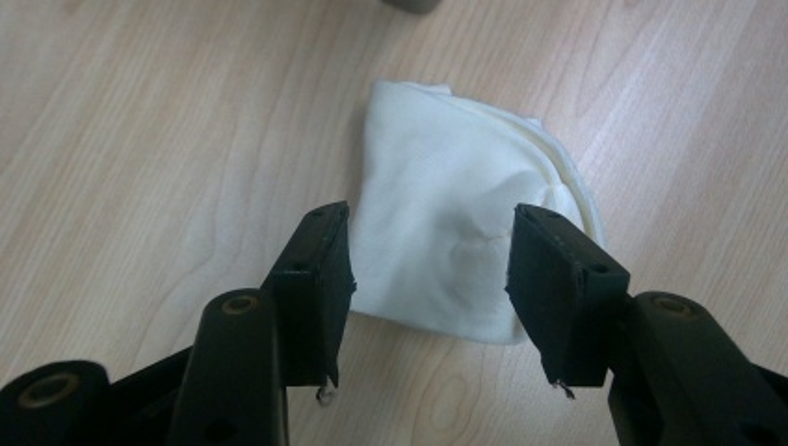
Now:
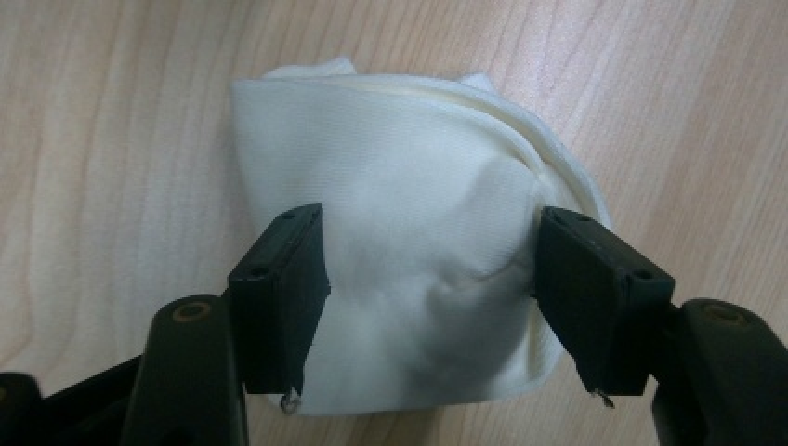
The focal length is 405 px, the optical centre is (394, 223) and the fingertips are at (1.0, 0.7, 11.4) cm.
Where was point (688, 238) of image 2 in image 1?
[689, 229]
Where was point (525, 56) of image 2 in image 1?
[565, 87]
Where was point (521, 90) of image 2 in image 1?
[562, 110]
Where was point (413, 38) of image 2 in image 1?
[486, 71]
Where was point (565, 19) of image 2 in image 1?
[598, 62]
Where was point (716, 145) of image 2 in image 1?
[715, 159]
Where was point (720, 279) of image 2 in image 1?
[716, 263]
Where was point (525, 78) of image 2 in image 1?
[565, 103]
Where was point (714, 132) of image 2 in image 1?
[713, 149]
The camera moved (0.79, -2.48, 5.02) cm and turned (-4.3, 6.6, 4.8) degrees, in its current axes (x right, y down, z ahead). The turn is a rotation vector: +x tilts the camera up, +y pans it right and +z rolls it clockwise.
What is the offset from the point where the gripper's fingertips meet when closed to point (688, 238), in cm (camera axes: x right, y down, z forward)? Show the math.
Same point in image 1: (689, 229)
Lens distortion: small
With the camera's turn undone = (689, 229) rotated by (4.3, -6.6, -4.8) degrees = (622, 178)
Disparity in x = 622 - 688 = -66 px
Pixels from centre = 622 - 394 = 228 px
Depth = (focal length * move right - pixels from centre * move ahead) / disparity = (405 * 0.79 - 228 * 5.02) / (-66) = (319.95 - 1144.56) / (-66) = -824.61 / (-66) = 12.5 cm
Right of the camera = (x - centre x) * depth / focal length = (688 - 394) * 12.5 / 405 = 9.1 cm
Down from the camera = (y - centre y) * depth / focal length = (238 - 223) * 12.5 / 405 = 0.5 cm
Offset = (right, down, depth) - fingertips = (9.1, 0.5, 12.5) - (1.0, 0.7, 11.4) = (8.1, -0.2, 1.1) cm
Between the fingers? no
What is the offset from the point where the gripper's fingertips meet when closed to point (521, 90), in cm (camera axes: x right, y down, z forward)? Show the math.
Same point in image 1: (562, 110)
Lens distortion: small
With the camera's turn undone = (562, 110) rotated by (4.3, -6.6, -4.8) degrees = (502, 70)
Disparity in y = 70 - 90 = -20 px
Pixels from centre = 70 - 223 = -153 px
Depth = (focal length * move down - pixels from centre * move ahead) / disparity = (405 * (-2.48) - (-153) * 5.02) / (-20) = (-1004.4 - (-768.06)) / (-20) = -236.34 / (-20) = 11.8 cm
Right of the camera = (x - centre x) * depth / focal length = (521 - 394) * 11.8 / 405 = 3.7 cm
Down from the camera = (y - centre y) * depth / focal length = (90 - 223) * 11.8 / 405 = -3.9 cm
Offset = (right, down, depth) - fingertips = (3.7, -3.9, 11.8) - (1.0, 0.7, 11.4) = (2.7, -4.6, 0.4) cm
Between the fingers? no
